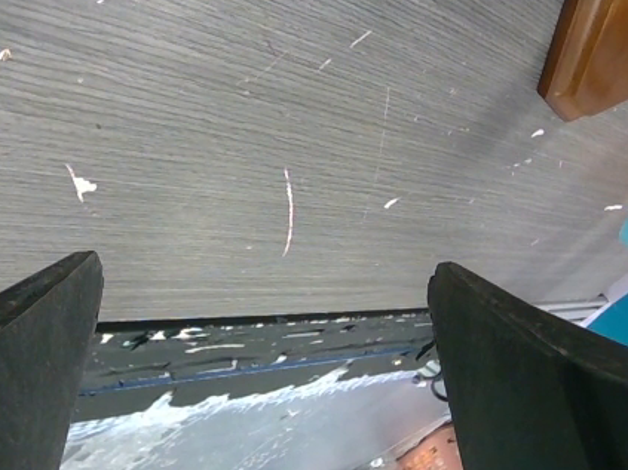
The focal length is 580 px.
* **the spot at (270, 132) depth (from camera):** 10.0 in.
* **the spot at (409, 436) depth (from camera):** 39.1 in.
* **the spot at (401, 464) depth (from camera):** 42.7 in.
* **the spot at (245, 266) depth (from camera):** 13.2 in.
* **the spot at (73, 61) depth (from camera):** 7.2 in.
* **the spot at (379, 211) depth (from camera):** 14.0 in.
